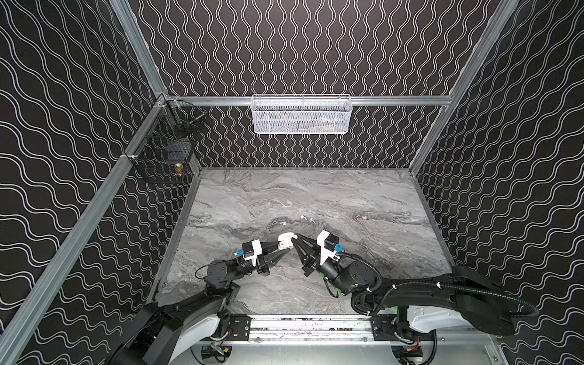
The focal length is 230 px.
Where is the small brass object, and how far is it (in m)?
(178, 166), 0.836 m
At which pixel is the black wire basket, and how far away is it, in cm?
(167, 146), 92.7 cm
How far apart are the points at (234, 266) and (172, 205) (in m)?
0.576
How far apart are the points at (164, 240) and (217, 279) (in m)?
0.544
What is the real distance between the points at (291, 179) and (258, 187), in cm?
17.4
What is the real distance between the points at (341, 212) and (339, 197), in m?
0.090
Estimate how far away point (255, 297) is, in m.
0.826
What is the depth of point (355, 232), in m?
0.994
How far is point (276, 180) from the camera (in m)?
1.183
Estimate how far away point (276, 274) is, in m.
0.877
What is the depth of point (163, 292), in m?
0.835
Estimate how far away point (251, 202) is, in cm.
109.0
